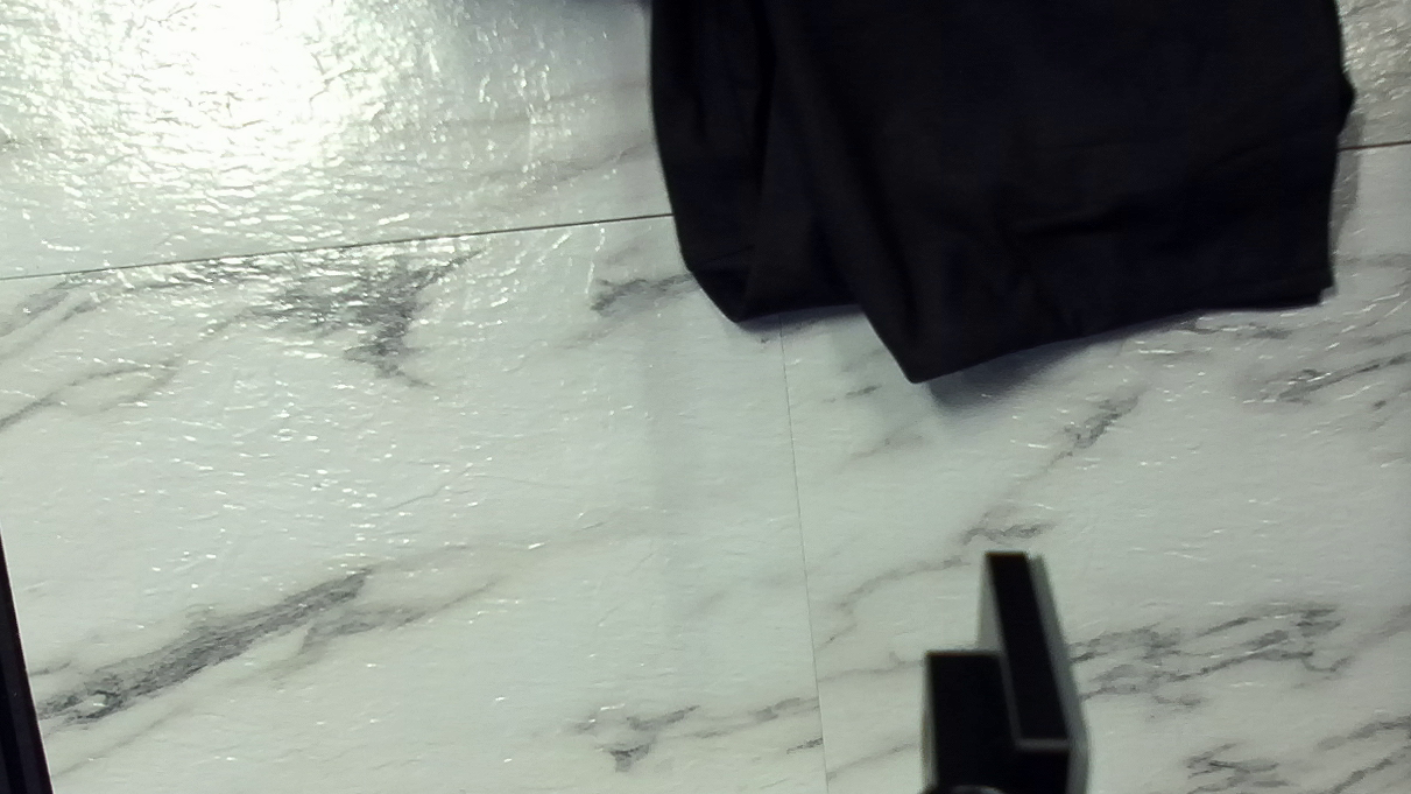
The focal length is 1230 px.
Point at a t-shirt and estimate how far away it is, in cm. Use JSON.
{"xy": [1065, 156], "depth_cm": 45.0}
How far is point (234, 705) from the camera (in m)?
0.482
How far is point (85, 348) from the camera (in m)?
0.460
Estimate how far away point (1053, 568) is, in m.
0.476
